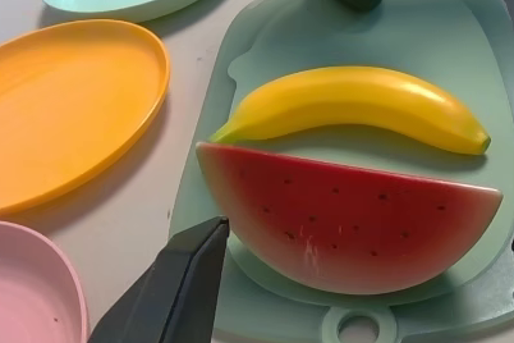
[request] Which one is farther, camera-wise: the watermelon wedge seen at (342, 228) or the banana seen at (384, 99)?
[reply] The banana.
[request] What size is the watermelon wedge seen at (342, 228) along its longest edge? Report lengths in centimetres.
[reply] 11.2cm.
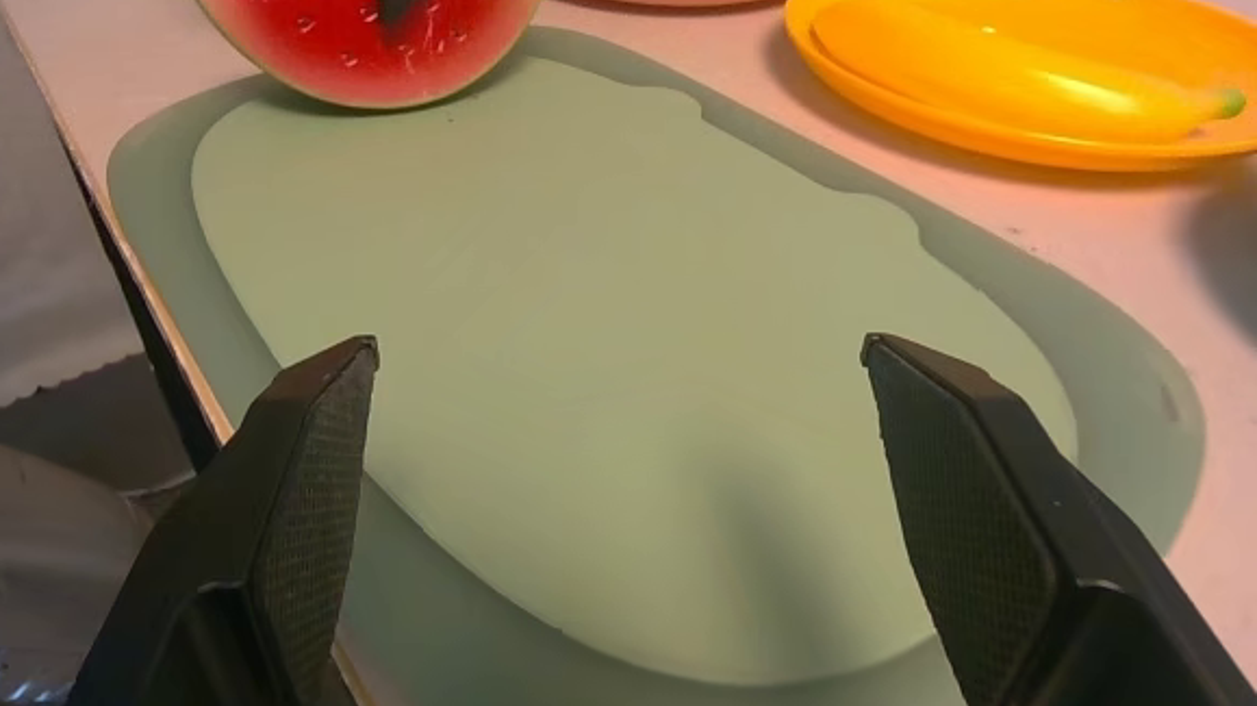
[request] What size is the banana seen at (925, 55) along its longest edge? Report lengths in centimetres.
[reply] 13.6cm.
